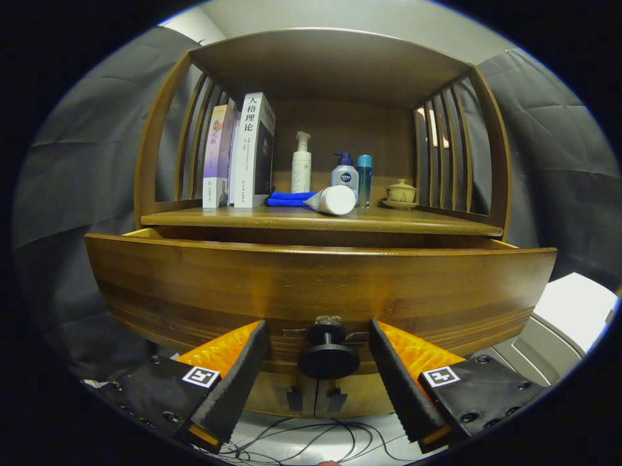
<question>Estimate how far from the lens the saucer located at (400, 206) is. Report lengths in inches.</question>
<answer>18.3</answer>
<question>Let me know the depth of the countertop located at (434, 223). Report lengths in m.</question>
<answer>0.232</answer>
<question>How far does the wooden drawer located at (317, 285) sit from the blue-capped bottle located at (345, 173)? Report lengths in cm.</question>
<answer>37.5</answer>
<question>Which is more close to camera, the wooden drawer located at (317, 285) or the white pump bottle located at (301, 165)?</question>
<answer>wooden drawer</answer>
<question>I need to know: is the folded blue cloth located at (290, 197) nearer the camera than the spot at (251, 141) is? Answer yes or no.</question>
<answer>no</answer>
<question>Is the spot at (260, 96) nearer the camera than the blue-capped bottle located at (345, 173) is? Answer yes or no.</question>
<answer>yes</answer>
